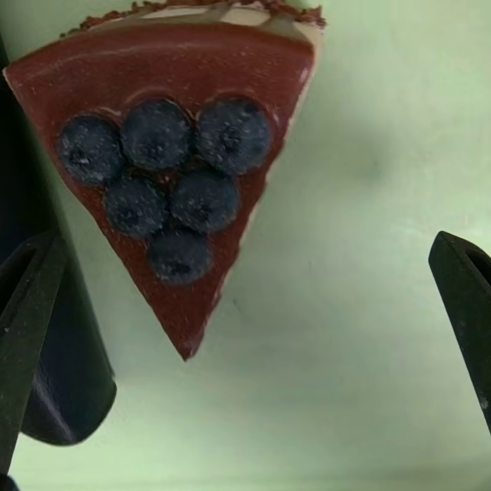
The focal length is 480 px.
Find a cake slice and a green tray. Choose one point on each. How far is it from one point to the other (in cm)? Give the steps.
Cake slice: pixel (159, 94), depth ≈ 10.1 cm
Green tray: pixel (313, 426), depth ≈ 20.3 cm
Difference across the image ≈ 11.8 cm
Depth difference = 20.3 − 10.1 = 10.2 cm
Straight-line distance = √(difference across the image² + depth difference²) = √(11.8² + 10.2²) = 15.6 cm
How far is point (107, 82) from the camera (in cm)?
10.2
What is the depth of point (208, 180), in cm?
10.6
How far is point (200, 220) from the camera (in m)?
0.111
